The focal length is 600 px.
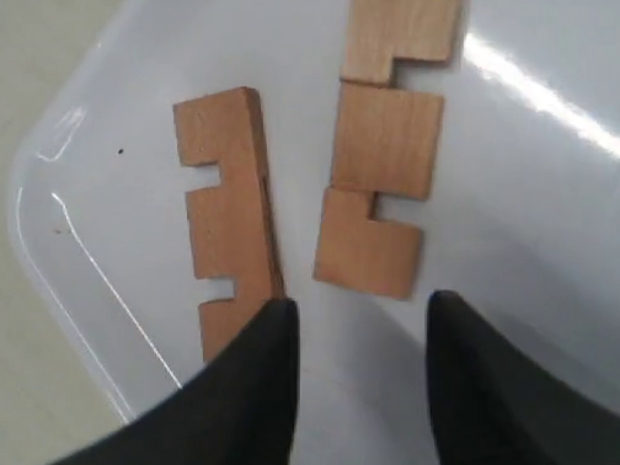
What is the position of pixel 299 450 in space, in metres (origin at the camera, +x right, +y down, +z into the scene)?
(-0.003, 0.060, 0.172)

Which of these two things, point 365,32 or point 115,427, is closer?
point 365,32

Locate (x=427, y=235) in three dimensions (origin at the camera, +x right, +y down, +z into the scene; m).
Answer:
(0.030, 0.001, 0.152)

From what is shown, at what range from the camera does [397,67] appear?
152mm

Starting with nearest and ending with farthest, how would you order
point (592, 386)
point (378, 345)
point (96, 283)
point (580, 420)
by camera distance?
point (580, 420) → point (592, 386) → point (378, 345) → point (96, 283)

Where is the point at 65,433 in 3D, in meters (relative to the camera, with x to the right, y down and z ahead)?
(-0.080, 0.066, 0.210)

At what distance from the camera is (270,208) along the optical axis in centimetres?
17.1

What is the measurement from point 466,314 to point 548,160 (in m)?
0.05

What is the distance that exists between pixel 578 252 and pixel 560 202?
0.040ft

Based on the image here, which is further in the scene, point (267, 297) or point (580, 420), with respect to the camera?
point (267, 297)

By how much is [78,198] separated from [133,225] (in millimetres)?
23

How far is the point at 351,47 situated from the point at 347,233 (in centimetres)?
4.8

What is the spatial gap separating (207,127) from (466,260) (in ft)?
0.26

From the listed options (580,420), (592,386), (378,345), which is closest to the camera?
(580,420)

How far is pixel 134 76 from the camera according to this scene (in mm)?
186

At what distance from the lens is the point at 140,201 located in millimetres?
189

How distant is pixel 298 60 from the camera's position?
164 mm

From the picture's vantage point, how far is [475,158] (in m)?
0.15

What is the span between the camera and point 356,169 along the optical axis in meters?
0.16

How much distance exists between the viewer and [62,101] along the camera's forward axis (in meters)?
0.20

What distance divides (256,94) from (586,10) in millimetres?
86

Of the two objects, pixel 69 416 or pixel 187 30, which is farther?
pixel 69 416

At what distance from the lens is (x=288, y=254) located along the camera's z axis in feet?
0.56
